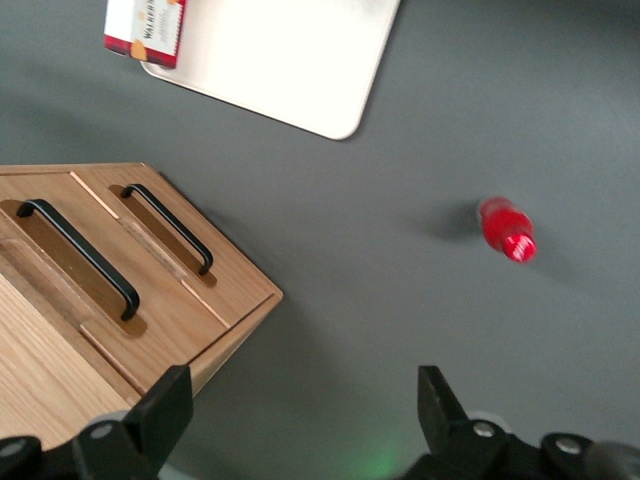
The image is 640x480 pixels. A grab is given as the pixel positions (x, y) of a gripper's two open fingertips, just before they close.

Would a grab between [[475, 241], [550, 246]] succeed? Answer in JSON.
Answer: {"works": true}

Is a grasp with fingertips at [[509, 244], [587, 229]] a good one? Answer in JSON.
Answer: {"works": false, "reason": "finger_hits_object"}

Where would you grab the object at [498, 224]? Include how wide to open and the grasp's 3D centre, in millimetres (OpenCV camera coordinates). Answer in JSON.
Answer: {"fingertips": [[487, 253], [537, 220]], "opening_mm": 58, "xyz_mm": [193, -3, 397]}

